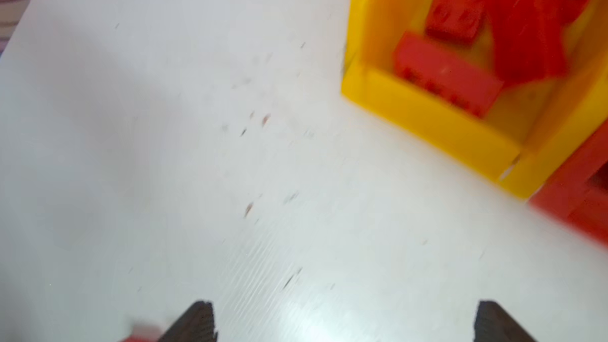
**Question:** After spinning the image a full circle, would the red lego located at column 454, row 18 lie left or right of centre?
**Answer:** Right.

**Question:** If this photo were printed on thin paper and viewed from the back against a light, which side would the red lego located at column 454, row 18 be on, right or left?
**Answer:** Left.

